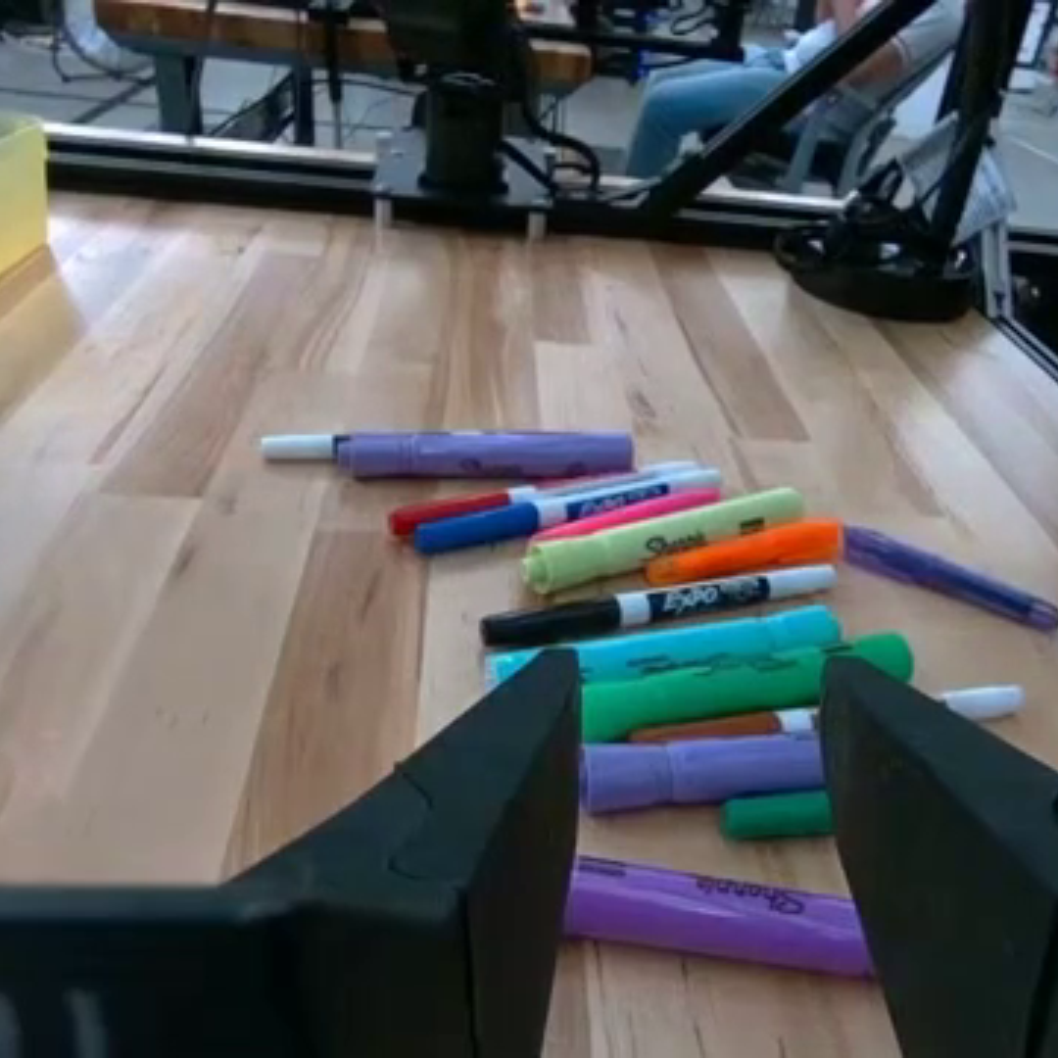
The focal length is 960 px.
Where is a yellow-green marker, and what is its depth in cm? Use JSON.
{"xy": [562, 562], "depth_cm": 34.5}
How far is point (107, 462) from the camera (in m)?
0.385
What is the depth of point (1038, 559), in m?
0.408
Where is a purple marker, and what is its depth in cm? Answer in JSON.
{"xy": [636, 906], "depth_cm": 22.9}
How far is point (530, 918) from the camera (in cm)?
7.5
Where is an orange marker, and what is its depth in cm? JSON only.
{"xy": [806, 542], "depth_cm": 38.2}
